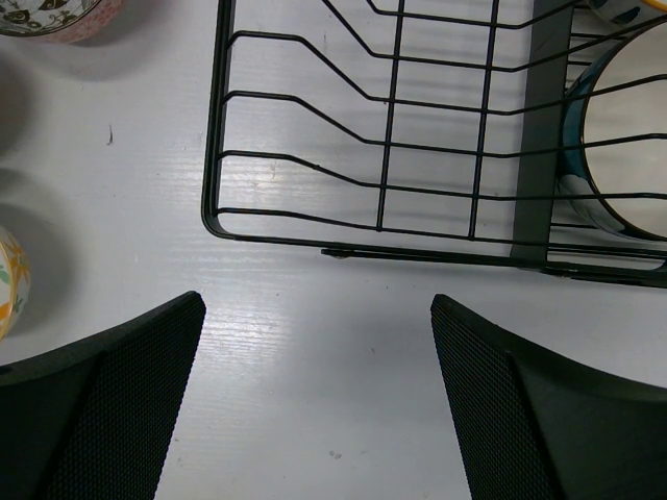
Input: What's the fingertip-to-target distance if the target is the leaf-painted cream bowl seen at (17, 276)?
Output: about 21.3 cm
